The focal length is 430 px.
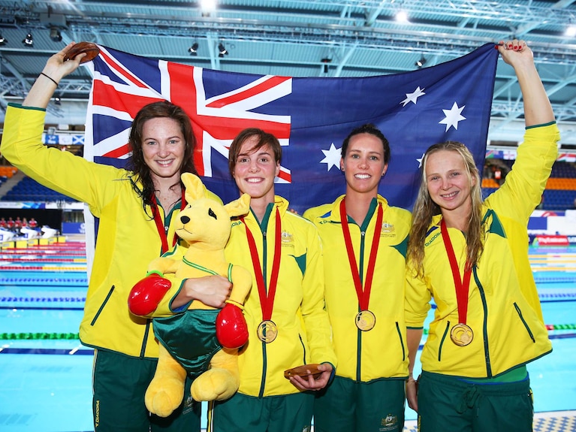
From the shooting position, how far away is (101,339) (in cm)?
208

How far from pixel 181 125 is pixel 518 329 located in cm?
194

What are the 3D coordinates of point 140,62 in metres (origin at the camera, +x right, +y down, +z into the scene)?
(-0.99, -1.03, 2.89)

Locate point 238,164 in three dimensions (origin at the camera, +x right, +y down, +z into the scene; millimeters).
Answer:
(-243, -255, 2098)

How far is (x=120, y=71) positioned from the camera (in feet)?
9.25

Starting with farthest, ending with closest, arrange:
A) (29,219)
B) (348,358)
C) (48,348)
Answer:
(29,219)
(48,348)
(348,358)

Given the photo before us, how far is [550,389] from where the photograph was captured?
13.9ft

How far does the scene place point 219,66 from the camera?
14270 mm

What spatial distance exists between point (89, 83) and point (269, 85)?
1437 cm

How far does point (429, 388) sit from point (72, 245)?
15.7 m

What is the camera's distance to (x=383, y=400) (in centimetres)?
209

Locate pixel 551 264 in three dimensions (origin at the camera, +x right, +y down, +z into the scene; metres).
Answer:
(7.47, 1.38, 11.89)

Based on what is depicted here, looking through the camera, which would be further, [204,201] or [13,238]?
[13,238]

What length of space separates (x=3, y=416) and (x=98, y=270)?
2.38m

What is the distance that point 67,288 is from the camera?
28.8ft

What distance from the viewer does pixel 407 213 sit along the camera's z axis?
8.00 feet

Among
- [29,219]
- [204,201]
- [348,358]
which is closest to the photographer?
[204,201]

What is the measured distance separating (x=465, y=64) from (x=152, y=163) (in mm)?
2226

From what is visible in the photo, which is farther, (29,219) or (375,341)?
(29,219)

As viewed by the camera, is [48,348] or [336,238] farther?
[48,348]

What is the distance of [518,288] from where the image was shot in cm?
204

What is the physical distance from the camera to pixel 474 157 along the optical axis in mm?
2940

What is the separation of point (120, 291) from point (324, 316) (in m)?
1.00
